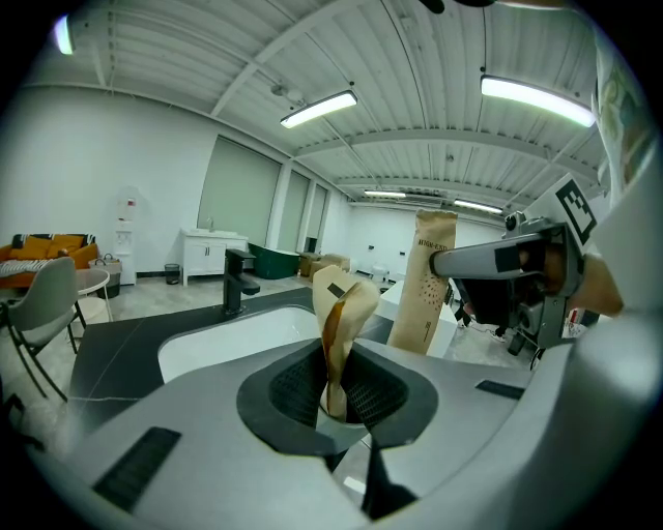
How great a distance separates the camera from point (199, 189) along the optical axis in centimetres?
212.3

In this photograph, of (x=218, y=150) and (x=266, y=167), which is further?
(x=266, y=167)

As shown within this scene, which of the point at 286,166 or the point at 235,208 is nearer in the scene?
the point at 235,208

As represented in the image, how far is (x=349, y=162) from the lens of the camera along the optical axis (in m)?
3.527

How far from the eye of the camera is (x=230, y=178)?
102.25 inches

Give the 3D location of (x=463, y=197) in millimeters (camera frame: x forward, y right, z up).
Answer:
(3583, 3803, 1966)

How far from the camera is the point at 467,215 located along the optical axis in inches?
151.37

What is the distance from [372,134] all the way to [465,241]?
4.331 m

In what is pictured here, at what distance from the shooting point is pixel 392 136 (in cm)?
209.5

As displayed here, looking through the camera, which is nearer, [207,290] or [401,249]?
[207,290]

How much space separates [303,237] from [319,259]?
1.065 metres

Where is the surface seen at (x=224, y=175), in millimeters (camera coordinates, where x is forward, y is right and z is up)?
(2471, -2131, 1752)

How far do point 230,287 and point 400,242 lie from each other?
5.525 m

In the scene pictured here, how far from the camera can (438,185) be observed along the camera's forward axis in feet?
10.571

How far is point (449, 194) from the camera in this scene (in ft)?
12.405

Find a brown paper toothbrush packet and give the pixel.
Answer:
(339, 305)

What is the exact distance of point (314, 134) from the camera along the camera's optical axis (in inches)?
102.55

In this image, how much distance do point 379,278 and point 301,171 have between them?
4.336 metres
